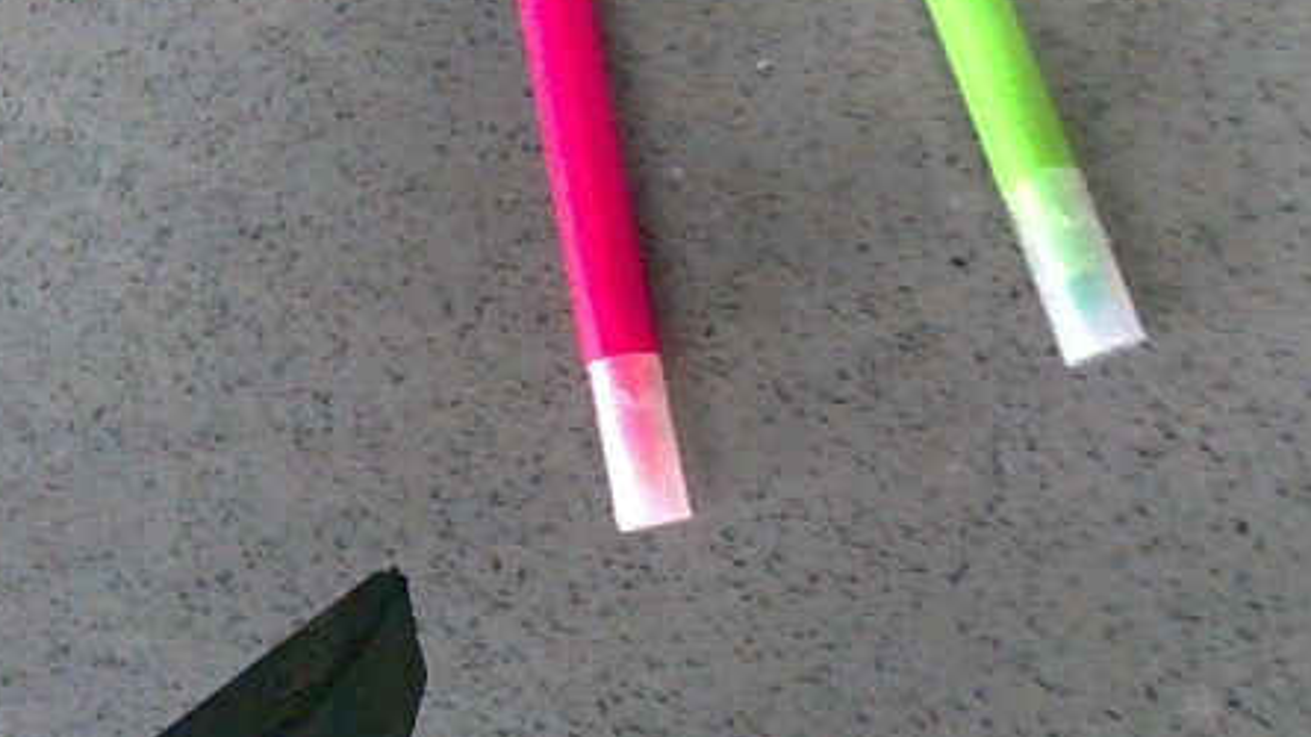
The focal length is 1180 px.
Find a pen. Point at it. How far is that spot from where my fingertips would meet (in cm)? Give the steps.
Where the fingertips would meet: at (873, 611), depth ≈ 10.0 cm
Pen: at (614, 316), depth ≈ 23.9 cm
Ahead = object depth - fingertip depth = 23.9 - 10.0 = 13.9 cm
Right of the fingertips ≈ -4.2 cm
Down from the fingertips ≈ -2.9 cm
Distance = √(ahead² + right² + down²) = √(13.9² + (-4.2)² + (-2.9)²) = 14.8 cm
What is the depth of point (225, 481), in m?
0.28
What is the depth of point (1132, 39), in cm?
22.5
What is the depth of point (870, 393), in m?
0.23
